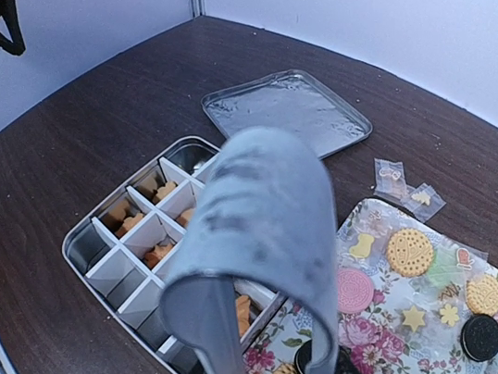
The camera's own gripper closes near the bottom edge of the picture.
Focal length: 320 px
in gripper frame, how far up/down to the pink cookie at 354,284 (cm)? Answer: In gripper coordinates, the vertical correction needed to align with the pink cookie at 354,284 is 9.5 cm down.
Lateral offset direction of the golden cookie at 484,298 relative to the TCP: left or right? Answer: Going by the photo, right.
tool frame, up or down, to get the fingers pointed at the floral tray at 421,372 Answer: In the tool frame, the vertical direction toward the floral tray at 421,372 is down.
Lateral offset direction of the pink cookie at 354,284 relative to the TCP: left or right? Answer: Going by the photo, right.
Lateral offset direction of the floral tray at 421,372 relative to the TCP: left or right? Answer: Going by the photo, right.
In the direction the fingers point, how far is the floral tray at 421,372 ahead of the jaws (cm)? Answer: Estimated 8.2 cm.
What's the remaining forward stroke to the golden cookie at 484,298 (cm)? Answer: 12.9 cm.
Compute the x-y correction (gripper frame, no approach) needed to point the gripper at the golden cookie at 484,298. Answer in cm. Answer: Move the gripper 21.4 cm to the right and 10.5 cm down.
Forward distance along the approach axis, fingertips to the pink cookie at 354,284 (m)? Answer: I'd say 0.157 m.
